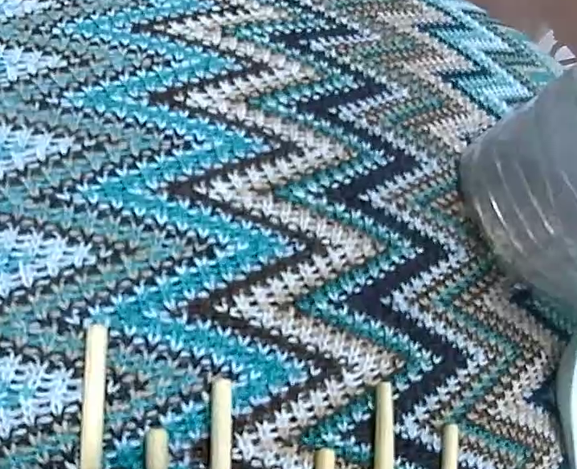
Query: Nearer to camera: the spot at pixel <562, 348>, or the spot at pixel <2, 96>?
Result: the spot at pixel <2, 96>
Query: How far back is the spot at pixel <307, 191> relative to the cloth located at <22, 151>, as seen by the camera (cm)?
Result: 3.7 centimeters
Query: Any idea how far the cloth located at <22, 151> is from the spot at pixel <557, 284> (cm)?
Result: 21.5 centimeters
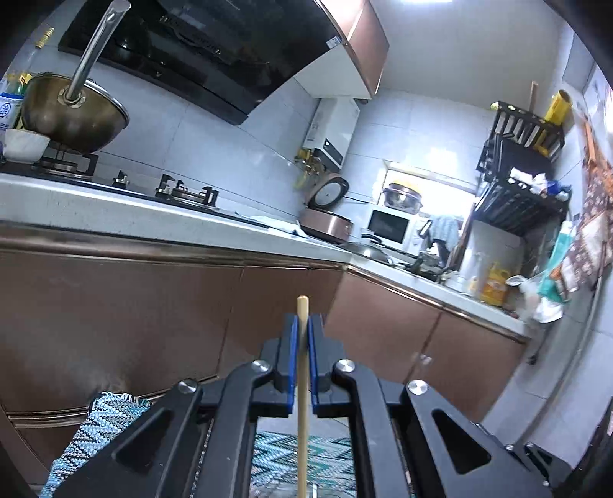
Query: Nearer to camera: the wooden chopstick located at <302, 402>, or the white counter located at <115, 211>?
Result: the wooden chopstick
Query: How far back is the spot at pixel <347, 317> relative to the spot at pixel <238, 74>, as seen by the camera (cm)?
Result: 33.8 centimeters
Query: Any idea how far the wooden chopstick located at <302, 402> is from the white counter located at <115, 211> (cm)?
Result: 29.9 centimeters
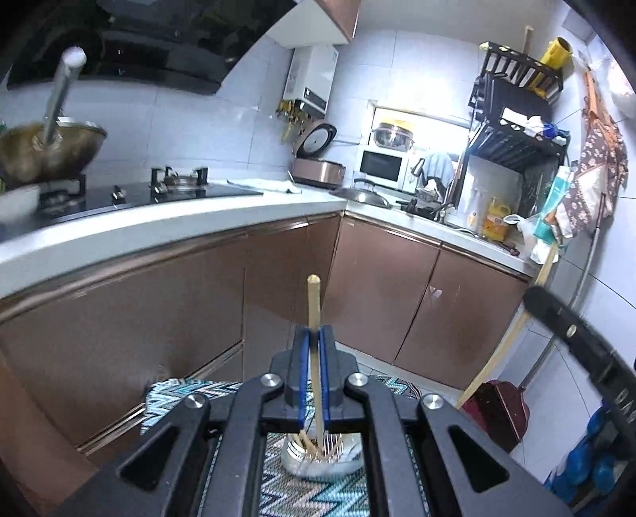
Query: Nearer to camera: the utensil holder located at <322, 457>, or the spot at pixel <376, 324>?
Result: the utensil holder located at <322, 457>
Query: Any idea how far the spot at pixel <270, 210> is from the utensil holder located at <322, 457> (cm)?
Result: 52.3 centimeters
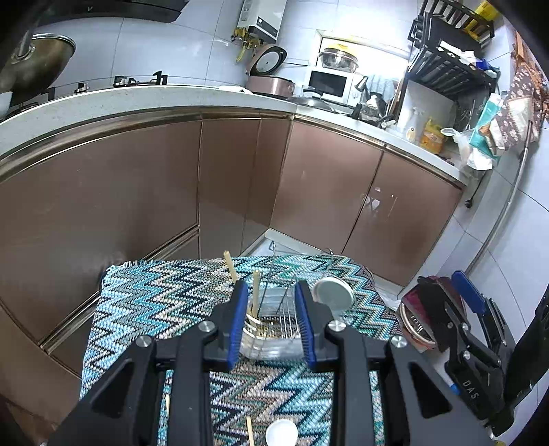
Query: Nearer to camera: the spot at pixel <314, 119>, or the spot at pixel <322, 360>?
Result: the spot at pixel <322, 360>
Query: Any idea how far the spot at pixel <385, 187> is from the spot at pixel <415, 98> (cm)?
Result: 81.1 centimeters
